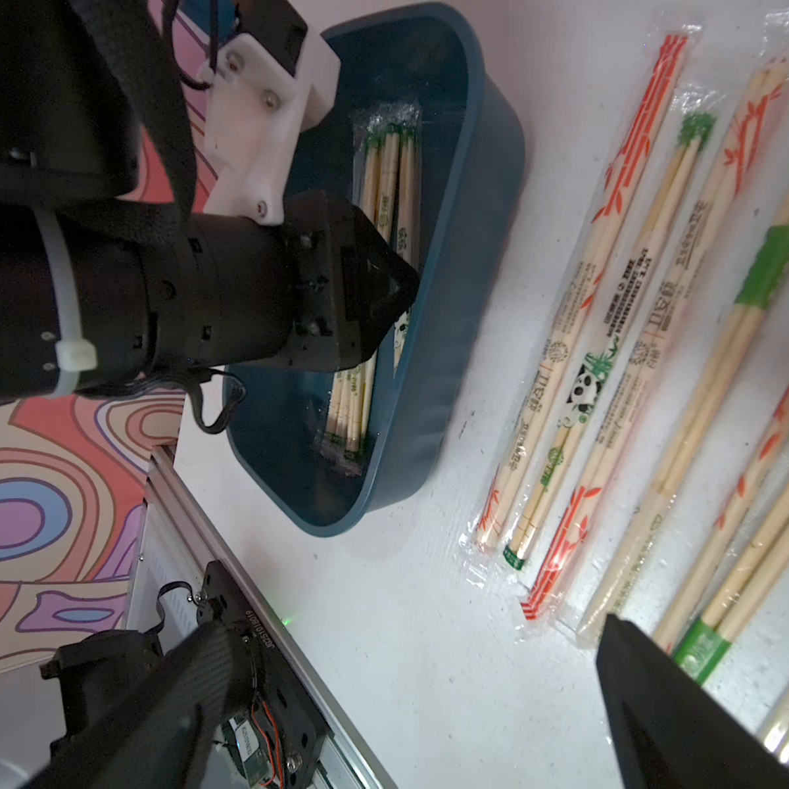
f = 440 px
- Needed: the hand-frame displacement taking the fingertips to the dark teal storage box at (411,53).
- left 0.007m, up 0.131m, forward 0.202m
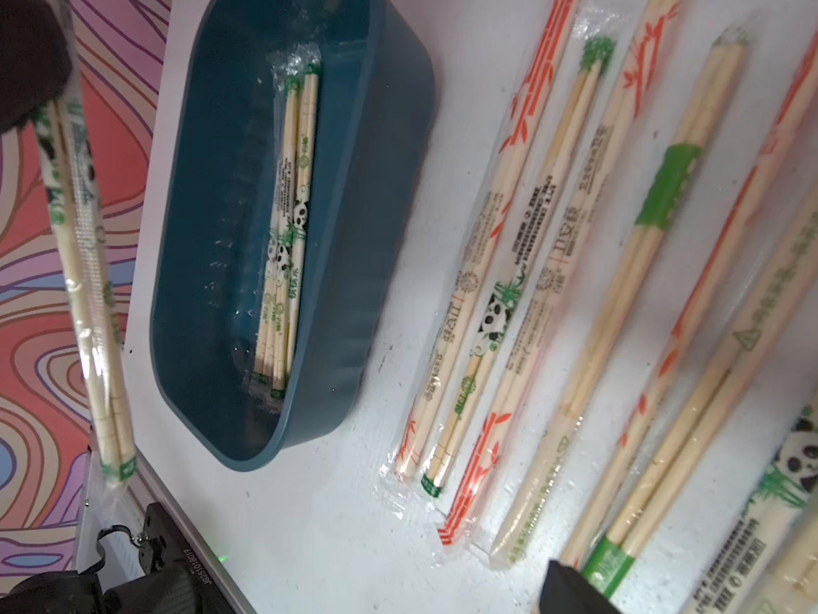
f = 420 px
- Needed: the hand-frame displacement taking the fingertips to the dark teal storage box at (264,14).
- left 0.069m, up 0.146m, forward 0.250m
